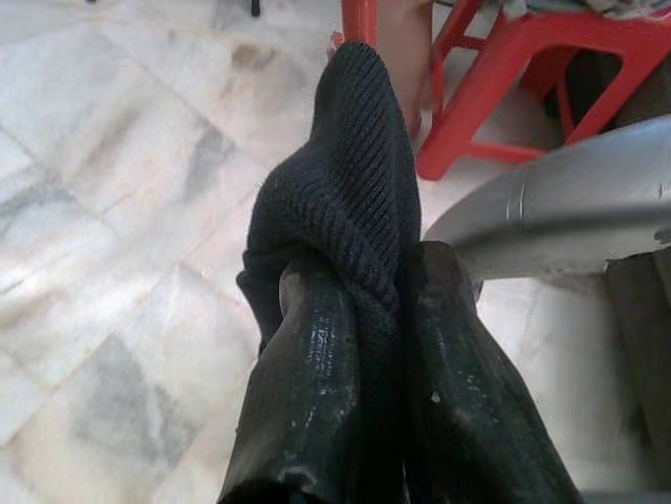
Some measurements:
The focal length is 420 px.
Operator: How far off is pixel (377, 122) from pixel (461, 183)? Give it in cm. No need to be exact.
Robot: about 92 centimetres
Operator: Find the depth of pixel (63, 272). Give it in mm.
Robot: about 775 millimetres
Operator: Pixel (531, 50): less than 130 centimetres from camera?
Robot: yes
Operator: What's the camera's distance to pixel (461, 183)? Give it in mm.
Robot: about 950 millimetres
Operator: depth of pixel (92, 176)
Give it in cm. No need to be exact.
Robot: about 85 centimetres
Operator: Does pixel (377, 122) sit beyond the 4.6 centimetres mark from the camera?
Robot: yes
